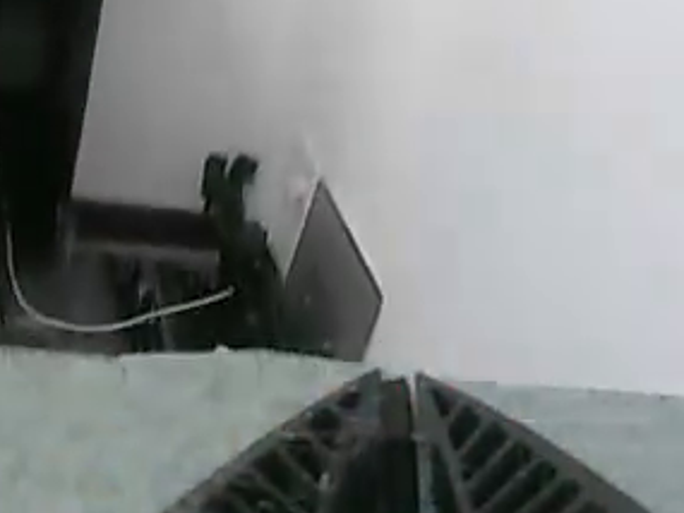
The distance between the camera and the spot at column 133, row 207 comes out to 1.87 meters.
The spot at column 339, row 226 lies at a distance from the spot at column 140, row 51 of about 0.54 meters.
The scene depth at the spot at column 361, row 240 is 1.32 meters.
The distance separating the spot at column 603, row 41 and the spot at column 63, row 315 is roughly 1.08 meters.
The spot at column 121, row 260 is at a depth of 1.84 meters.
Going straight from the spot at column 361, row 240 to the spot at column 133, row 207 covers 0.67 meters.
The spot at column 603, row 41 is at a depth of 0.84 meters.
Judging by eye, the spot at column 339, row 226 is 1.40 meters from the camera.
